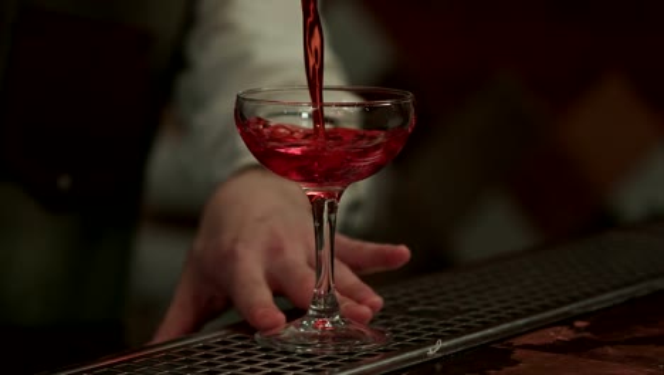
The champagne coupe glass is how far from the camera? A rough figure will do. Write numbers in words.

forty inches

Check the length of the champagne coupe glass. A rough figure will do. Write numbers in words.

five inches

